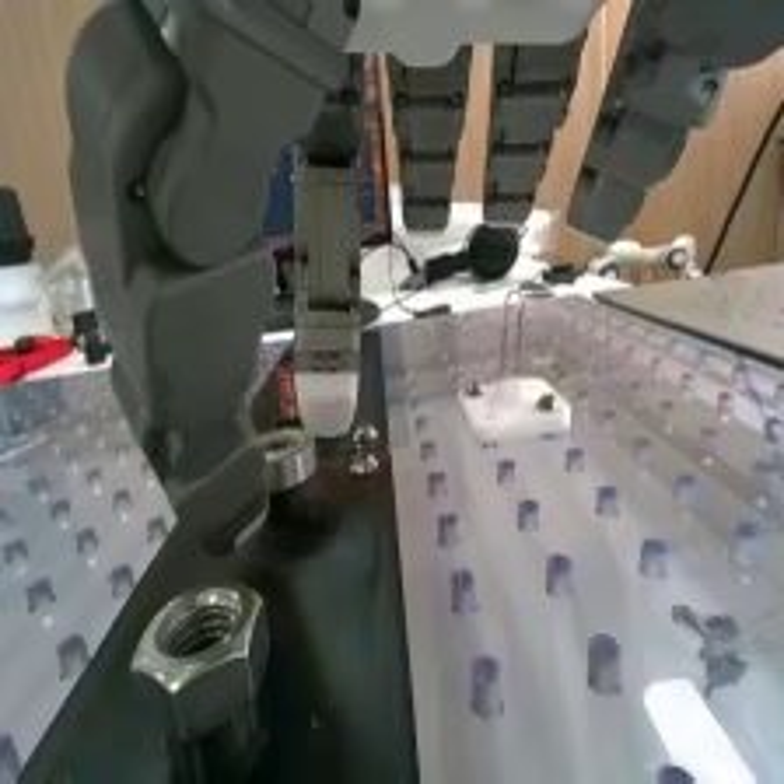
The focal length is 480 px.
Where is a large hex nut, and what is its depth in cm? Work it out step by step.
Location: (204, 656)
Opposite edges: (173, 604), (248, 705)
Span in pixels = √((248 − 173)² + (705 − 604)²) = 126 px
Actual span ≈ 1.9 cm
Depth = focal length × actual span ÷ span in pixels = 480 × 1.9 ÷ 126 = 7.2 cm
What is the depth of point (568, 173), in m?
2.427
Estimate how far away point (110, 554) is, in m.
0.153
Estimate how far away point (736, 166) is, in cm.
254.6
